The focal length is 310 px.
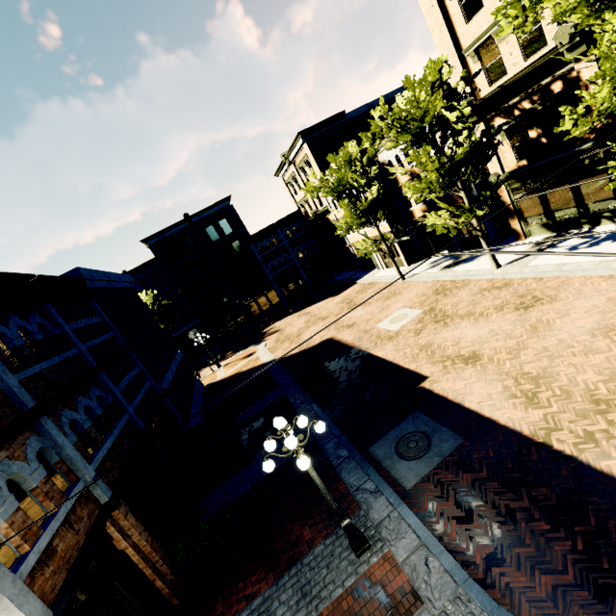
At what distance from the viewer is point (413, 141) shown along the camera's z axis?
47.0ft

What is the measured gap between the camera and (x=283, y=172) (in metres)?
38.0

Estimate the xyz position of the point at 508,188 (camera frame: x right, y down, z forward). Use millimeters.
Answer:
(11189, -6681, 17172)

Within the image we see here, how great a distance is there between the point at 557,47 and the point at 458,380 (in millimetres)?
13594

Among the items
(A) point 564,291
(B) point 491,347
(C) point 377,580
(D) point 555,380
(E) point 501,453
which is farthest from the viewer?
(A) point 564,291

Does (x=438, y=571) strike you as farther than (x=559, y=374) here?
No

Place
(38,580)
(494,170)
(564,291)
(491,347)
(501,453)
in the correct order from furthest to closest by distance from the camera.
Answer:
(494,170) → (564,291) → (491,347) → (501,453) → (38,580)

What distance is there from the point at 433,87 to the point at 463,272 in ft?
32.0

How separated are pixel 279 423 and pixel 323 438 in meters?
5.65

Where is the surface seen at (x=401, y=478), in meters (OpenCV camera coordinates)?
(2.45, 4.45, 8.03)

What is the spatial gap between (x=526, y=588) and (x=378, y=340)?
11.7 metres

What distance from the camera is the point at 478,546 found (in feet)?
19.3

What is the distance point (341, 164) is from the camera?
788 inches

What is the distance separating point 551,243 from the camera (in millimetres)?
15695

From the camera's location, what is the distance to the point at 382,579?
20.0 ft

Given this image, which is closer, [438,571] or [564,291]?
[438,571]

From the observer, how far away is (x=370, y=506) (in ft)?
25.1

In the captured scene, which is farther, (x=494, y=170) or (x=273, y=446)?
(x=494, y=170)

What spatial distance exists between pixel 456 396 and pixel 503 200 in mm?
13619

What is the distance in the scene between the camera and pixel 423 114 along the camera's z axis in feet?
43.3

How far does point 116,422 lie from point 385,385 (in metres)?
9.75

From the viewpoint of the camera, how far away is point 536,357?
30.9ft

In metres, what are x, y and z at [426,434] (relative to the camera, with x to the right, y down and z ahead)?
(3.44, 3.67, 8.92)
